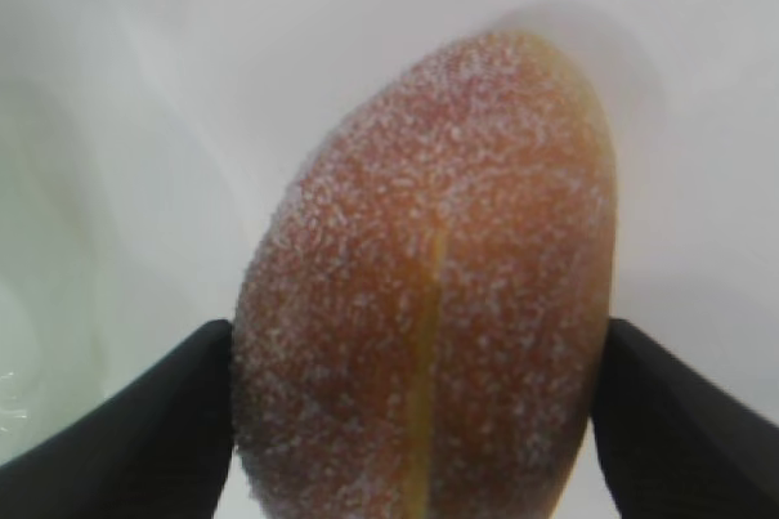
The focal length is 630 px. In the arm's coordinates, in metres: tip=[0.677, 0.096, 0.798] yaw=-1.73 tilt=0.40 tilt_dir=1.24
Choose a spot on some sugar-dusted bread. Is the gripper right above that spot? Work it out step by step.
Sugar-dusted bread: pixel (429, 299)
Going straight down, the gripper lands at: (416, 365)
Error right in the image ~ 0.011 m
Error up in the image ~ 0.027 m
Image right, in the arm's axes = (cos(yaw), sin(yaw)) = (cos(-1.73), sin(-1.73)) = (-0.159, -0.987)
Image up, in the arm's axes = (-sin(yaw), cos(yaw)) = (0.987, -0.159)
Move = error right * image right + error up * image up = 0.011 * (-0.159, -0.987) + 0.027 * (0.987, -0.159) = (0.025, -0.015) m
New position = tip + move = (0.677, 0.096) + (0.025, -0.015) = (0.702, 0.081) m
Length of the move = sqrt(0.025**2 + (-0.015)**2) = 0.029 m
Lined up (within 0.02 m)? 0.029 >= 0.02, so no
